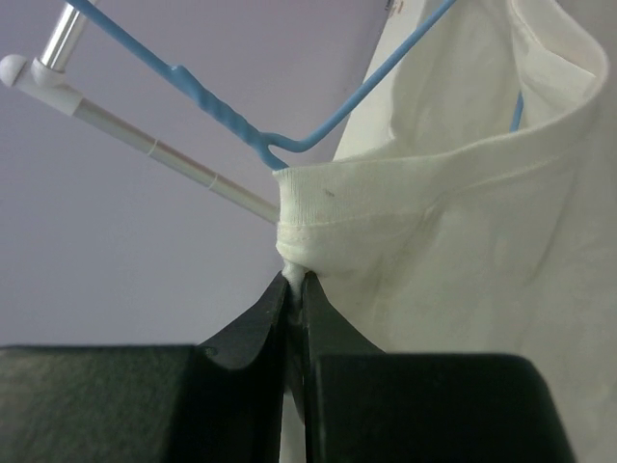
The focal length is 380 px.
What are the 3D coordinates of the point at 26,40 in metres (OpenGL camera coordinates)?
(-0.355, 0.239, -0.459)

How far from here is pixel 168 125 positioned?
0.58m

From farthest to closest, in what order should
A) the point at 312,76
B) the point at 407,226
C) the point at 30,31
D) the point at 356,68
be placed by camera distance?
the point at 356,68
the point at 312,76
the point at 30,31
the point at 407,226

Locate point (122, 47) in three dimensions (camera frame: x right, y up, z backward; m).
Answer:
(-0.270, 0.263, -0.523)

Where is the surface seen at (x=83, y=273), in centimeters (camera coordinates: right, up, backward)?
(-33.3, -5.6, -53.6)

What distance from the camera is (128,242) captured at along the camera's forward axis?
567 millimetres

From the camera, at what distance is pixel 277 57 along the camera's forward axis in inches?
26.47

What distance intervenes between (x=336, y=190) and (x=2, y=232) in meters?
0.52

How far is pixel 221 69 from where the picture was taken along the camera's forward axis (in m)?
0.61

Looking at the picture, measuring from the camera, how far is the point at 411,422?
0.04 metres

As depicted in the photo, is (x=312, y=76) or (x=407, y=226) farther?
(x=312, y=76)

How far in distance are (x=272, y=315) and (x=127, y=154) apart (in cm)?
53.8

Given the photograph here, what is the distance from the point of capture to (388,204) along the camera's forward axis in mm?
160

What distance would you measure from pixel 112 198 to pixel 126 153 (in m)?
0.07

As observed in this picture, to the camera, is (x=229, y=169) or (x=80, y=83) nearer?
(x=80, y=83)

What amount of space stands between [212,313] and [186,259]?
0.367 feet

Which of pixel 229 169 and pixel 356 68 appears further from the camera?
pixel 356 68

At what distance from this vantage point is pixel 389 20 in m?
0.76

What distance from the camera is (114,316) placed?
1.869ft

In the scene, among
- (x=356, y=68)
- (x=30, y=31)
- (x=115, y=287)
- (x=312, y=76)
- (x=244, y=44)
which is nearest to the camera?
(x=30, y=31)

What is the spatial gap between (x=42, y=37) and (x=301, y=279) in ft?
1.77

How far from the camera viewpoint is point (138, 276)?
582 millimetres

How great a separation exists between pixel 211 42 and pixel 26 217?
37.3 centimetres
